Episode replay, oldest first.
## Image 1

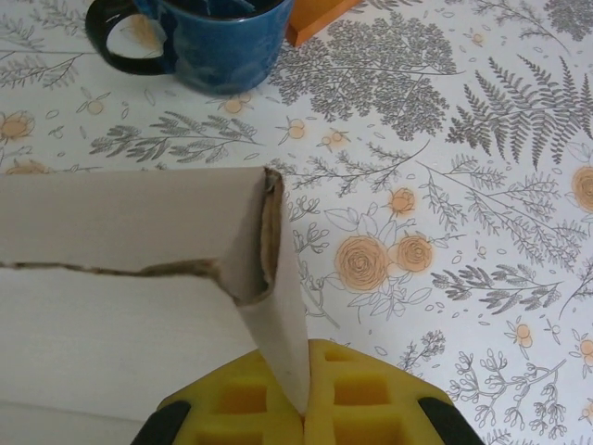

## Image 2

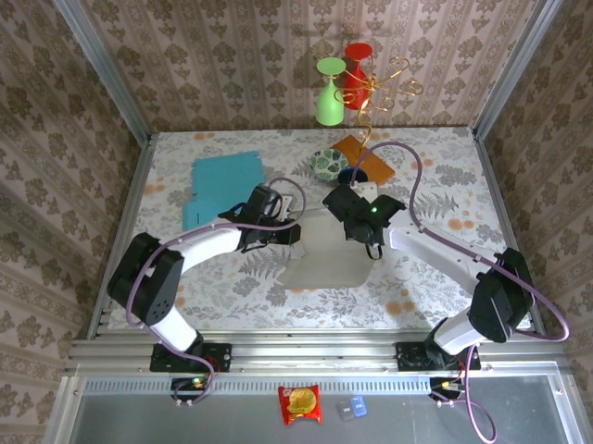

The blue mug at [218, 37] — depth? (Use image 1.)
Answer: Approximately 7.2 inches
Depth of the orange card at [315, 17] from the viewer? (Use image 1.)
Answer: Approximately 10.1 inches
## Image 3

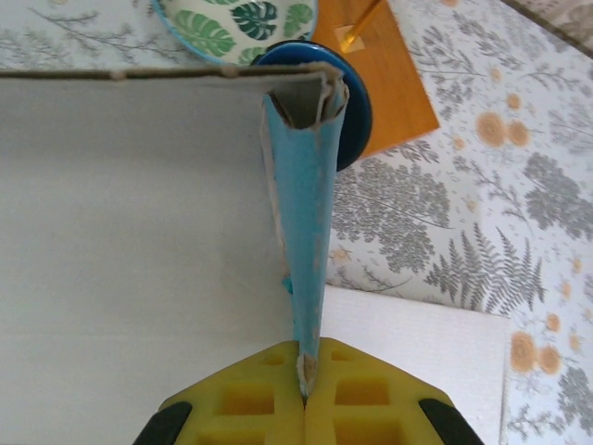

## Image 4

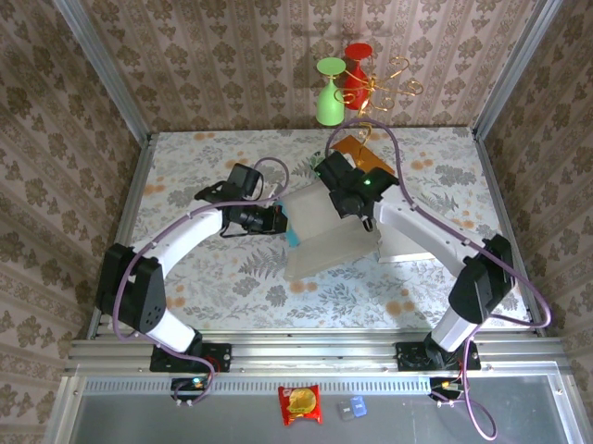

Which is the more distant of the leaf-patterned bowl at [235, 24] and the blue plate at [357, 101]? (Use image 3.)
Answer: The leaf-patterned bowl
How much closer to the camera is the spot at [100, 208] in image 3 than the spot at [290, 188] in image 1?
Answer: 3.8 inches
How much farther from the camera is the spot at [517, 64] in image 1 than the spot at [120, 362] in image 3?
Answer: 6.0 inches
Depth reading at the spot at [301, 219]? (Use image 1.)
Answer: Approximately 9.9 inches
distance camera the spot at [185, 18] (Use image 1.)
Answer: Approximately 6.7 inches
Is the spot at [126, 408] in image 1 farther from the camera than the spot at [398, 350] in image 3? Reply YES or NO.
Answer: NO
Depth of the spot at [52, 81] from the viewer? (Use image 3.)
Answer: Approximately 6.1 inches
